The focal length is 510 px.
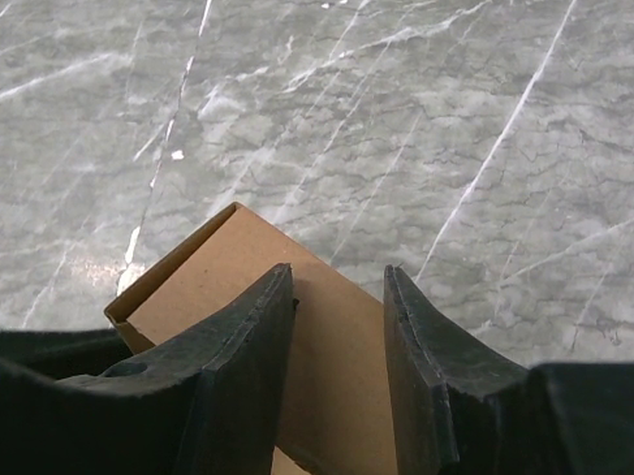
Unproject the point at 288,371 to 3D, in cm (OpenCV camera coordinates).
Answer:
(-0.8, 3.7, 14.3)

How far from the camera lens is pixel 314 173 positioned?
0.861 ft

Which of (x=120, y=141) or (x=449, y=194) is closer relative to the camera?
(x=449, y=194)

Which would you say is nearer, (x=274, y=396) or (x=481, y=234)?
(x=274, y=396)

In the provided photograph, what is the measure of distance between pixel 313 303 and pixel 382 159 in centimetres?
12.9

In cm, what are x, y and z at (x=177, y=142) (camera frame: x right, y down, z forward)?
(-7.3, -5.0, 27.5)

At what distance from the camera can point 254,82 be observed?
281mm

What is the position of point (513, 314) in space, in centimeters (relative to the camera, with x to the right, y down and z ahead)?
(9.1, 3.6, 23.3)

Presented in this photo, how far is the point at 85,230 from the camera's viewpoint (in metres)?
0.266

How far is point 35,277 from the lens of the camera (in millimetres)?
261

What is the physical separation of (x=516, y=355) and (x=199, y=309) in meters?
0.149

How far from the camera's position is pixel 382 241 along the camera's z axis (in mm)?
249

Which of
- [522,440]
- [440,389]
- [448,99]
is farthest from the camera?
[448,99]

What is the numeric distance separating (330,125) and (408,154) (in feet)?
0.145

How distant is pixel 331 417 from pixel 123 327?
2.50 inches

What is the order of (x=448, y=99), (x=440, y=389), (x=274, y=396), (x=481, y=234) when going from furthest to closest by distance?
1. (x=448, y=99)
2. (x=481, y=234)
3. (x=274, y=396)
4. (x=440, y=389)

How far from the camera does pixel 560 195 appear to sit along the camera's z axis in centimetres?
24.6

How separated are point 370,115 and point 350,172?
0.035 metres

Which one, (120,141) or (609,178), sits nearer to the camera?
(609,178)

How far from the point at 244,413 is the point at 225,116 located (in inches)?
8.27

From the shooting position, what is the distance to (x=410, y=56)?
0.908 feet

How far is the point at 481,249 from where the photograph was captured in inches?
9.55

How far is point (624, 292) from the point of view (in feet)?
0.755
